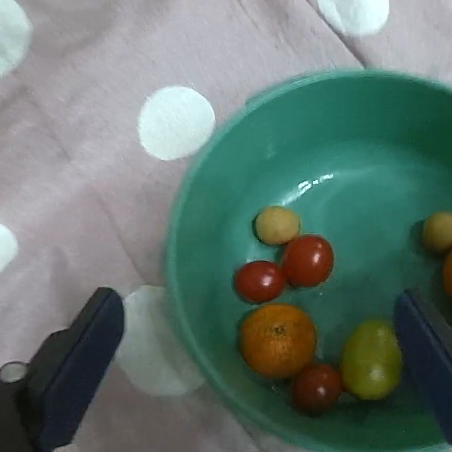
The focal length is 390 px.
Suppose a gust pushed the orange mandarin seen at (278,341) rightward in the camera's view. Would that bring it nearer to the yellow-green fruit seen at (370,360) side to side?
yes

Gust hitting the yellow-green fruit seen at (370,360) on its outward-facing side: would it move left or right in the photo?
left

